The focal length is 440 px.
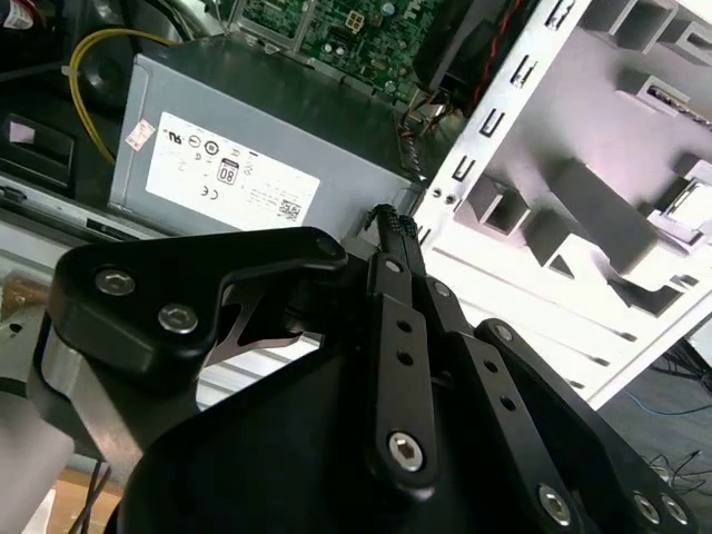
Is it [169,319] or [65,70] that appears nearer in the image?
[169,319]

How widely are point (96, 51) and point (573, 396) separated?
0.384 meters

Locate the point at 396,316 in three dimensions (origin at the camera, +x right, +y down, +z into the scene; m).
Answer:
(0.009, 0.011, 0.096)

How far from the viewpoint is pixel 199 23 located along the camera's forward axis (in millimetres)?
313

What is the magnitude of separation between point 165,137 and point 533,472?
0.661ft

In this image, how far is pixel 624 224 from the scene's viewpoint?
0.265 metres

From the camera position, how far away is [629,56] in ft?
1.023

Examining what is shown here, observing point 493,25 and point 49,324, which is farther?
point 493,25

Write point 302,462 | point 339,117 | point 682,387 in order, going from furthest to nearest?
point 682,387
point 339,117
point 302,462

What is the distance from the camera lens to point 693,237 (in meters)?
0.375

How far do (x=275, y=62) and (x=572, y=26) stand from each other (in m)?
0.188

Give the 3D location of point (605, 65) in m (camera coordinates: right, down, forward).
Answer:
(0.182, -0.145, 0.316)

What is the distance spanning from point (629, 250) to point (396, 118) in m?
0.169

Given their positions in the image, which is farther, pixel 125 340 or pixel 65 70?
pixel 65 70

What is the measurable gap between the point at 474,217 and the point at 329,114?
19.1cm

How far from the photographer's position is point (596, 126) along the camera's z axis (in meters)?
0.339

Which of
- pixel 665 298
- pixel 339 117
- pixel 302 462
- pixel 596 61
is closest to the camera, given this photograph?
pixel 302 462

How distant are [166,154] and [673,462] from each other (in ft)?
7.857

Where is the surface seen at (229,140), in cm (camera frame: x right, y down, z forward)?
(-5.8, -5.8, 20.4)

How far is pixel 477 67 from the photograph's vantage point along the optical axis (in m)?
0.183

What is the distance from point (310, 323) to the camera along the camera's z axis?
11.1 cm

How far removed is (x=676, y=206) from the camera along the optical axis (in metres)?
0.357

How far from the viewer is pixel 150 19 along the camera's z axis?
31.3 centimetres
